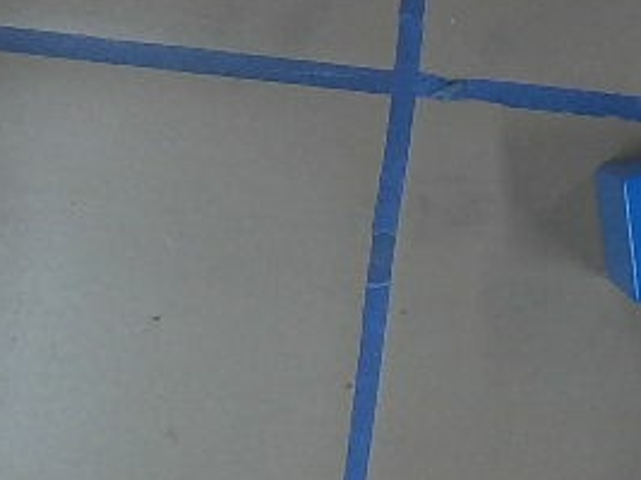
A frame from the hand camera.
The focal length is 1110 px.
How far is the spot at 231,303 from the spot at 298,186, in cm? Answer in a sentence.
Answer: The distance of the spot at 231,303 from the spot at 298,186 is about 5.9 cm.
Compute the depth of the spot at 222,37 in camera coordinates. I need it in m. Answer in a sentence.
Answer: The estimated depth of the spot at 222,37 from the camera is 0.461 m.
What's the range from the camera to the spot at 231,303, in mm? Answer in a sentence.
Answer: The distance between the lens and the spot at 231,303 is 478 mm.
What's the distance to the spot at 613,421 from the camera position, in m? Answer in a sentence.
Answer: The depth of the spot at 613,421 is 0.480 m.
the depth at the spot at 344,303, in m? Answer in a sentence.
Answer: The spot at 344,303 sits 0.476 m from the camera.
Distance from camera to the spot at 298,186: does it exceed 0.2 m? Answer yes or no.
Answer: Yes
